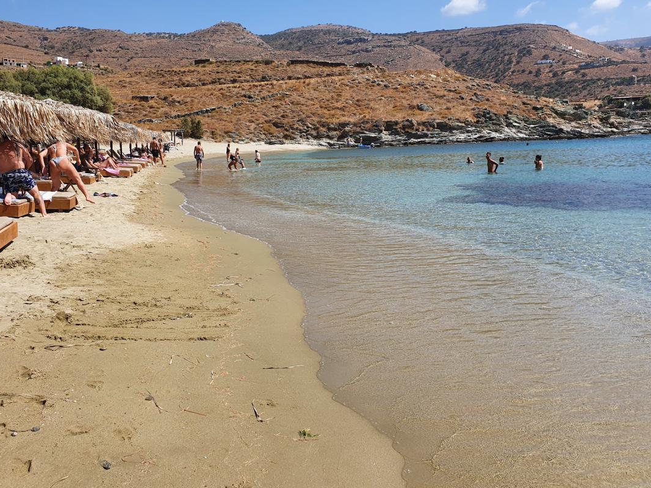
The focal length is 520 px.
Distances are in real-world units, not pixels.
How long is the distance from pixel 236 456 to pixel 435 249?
574cm

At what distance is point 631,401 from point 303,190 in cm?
1446

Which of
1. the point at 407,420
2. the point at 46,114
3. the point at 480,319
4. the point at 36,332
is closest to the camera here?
the point at 407,420

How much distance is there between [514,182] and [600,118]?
187ft

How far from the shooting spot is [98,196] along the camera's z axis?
1174 centimetres

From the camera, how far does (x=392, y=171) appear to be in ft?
84.6

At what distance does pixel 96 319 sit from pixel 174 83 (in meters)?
71.0

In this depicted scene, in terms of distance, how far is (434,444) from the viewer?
290 cm

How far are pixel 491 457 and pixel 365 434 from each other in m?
0.68

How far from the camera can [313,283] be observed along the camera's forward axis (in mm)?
5999

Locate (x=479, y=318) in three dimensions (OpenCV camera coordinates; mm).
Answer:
(1427, 687, 4856)

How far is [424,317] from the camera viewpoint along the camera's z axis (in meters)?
4.86

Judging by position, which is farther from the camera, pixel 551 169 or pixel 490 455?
pixel 551 169

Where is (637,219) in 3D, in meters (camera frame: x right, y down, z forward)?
(6.47, -0.50, 11.03)

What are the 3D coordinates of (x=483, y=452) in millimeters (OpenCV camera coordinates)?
(849, 1122, 2822)

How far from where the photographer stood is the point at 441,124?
195 ft

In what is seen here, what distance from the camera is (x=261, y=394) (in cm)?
331

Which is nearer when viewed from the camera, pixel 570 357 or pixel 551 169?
pixel 570 357

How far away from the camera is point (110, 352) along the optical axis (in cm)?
365

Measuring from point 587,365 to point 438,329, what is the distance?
117cm

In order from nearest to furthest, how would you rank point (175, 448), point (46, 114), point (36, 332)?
point (175, 448) < point (36, 332) < point (46, 114)

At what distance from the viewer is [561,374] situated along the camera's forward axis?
3.75m

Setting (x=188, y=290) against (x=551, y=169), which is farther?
(x=551, y=169)
